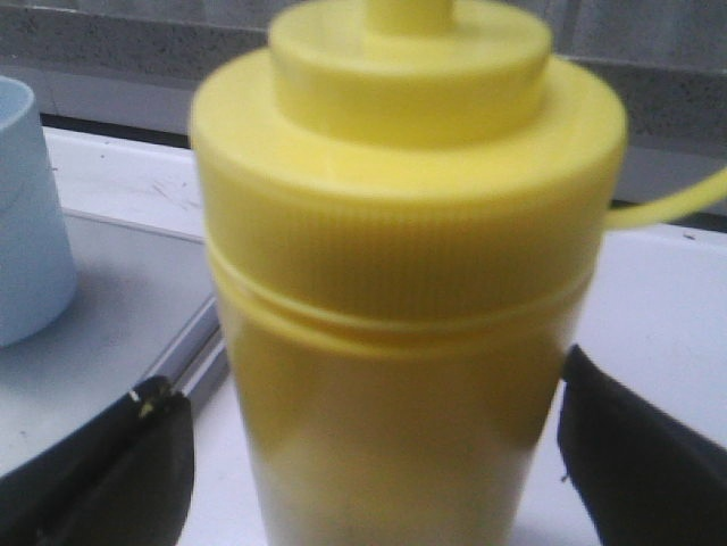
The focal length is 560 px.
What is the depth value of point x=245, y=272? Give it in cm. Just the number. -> 7.6
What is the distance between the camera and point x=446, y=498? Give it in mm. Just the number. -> 102
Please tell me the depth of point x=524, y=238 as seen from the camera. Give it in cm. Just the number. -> 7.4
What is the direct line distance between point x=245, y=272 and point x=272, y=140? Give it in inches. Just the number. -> 0.7
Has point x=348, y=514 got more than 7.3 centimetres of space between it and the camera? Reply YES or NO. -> YES.
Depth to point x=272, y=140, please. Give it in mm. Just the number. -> 73
